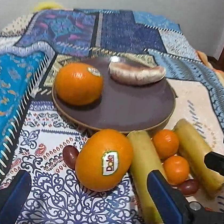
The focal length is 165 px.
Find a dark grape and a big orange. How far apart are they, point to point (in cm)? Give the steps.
Dark grape: pixel (70, 156), depth: about 18.1 cm
Big orange: pixel (104, 160), depth: about 13.1 cm
Difference in the image plane: about 3.4 cm
Depth difference = 18.1 - 13.1 = 5.0 cm
Total distance = sqrt(difference in the image plane^2 + depth difference^2) = sqrt(3.4^2 + 5.0^2) = 6.0 cm
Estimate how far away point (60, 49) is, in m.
0.352
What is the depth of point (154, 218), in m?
0.123
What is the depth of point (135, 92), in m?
0.262
